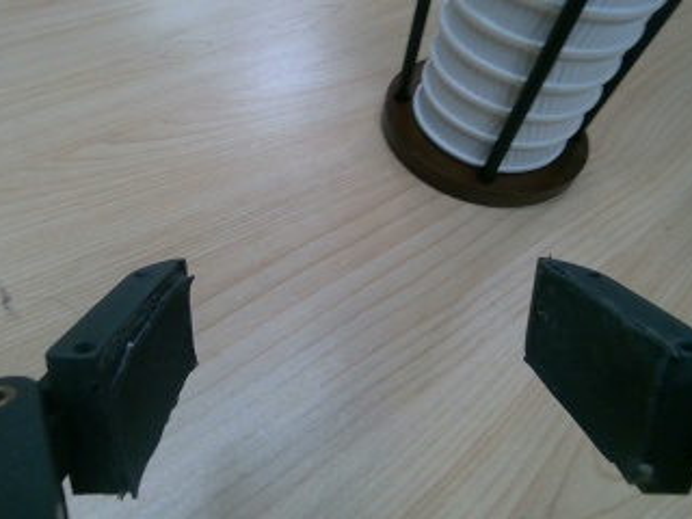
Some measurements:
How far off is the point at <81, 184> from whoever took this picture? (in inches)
About 7.9 inches

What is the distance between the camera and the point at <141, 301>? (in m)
About 0.076 metres

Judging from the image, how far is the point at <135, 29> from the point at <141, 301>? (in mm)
About 261 millimetres

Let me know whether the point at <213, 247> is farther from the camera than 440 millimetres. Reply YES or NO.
NO

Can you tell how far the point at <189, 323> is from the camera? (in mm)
About 95 millimetres

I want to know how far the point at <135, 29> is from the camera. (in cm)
About 27.2 centimetres

